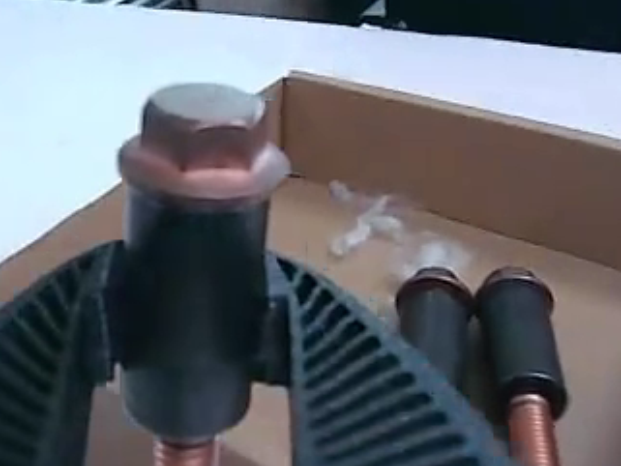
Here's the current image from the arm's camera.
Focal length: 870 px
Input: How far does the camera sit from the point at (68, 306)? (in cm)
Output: 10.8 cm
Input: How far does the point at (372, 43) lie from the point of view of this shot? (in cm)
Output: 47.3 cm
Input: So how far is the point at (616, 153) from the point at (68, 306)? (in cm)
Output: 19.6 cm
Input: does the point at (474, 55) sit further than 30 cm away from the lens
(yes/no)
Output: yes
